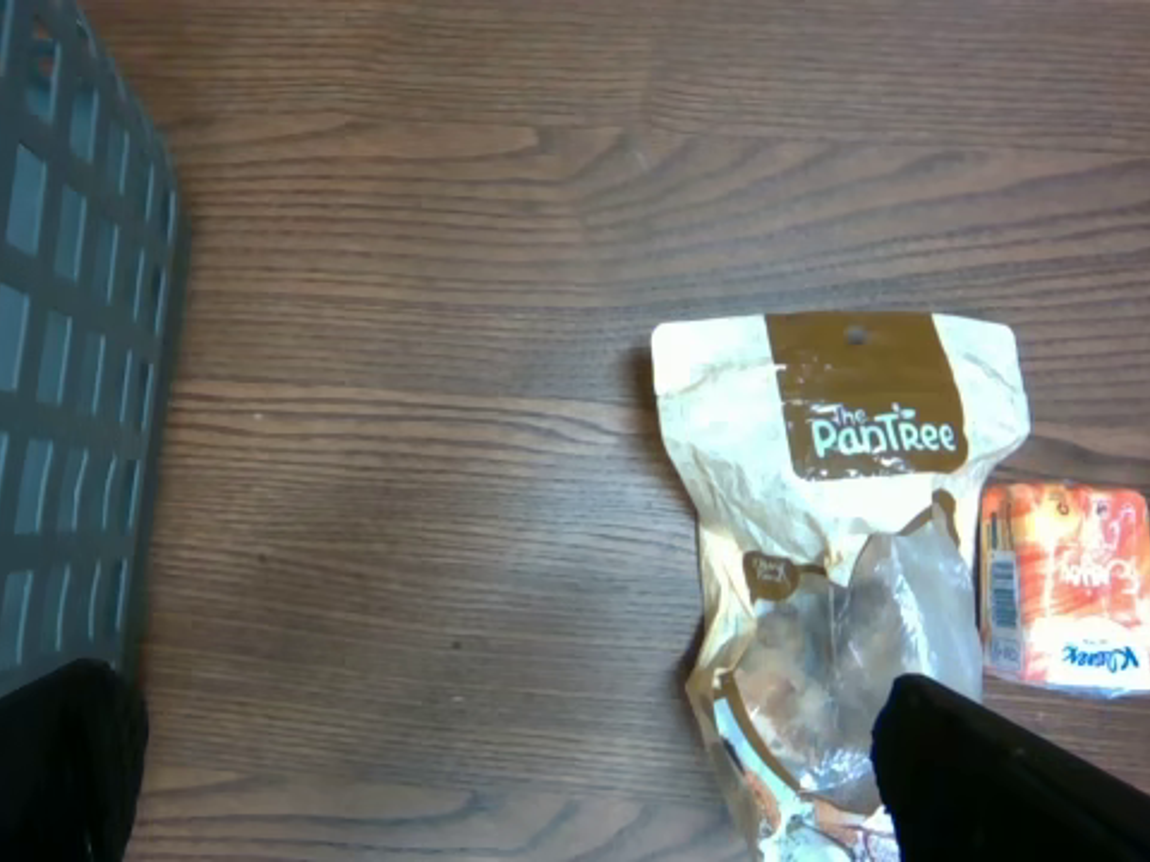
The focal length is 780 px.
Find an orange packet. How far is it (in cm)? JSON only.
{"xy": [1064, 566], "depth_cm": 29.1}
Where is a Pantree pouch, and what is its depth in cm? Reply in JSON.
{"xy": [842, 417], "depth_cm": 28.1}
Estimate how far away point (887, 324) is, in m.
0.30
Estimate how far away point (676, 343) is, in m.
0.30
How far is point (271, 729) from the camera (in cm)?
31.9
